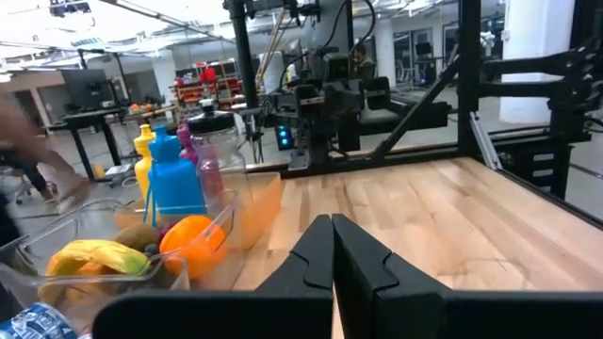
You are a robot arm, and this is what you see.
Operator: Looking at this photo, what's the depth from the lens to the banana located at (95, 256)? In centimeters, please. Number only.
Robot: 33
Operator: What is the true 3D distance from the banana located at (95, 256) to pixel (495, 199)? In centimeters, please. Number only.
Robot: 58
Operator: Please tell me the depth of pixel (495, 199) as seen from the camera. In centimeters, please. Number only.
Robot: 51
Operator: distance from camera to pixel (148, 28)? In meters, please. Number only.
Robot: 4.54
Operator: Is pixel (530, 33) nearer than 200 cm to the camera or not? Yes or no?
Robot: no
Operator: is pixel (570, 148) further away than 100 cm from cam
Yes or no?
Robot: no
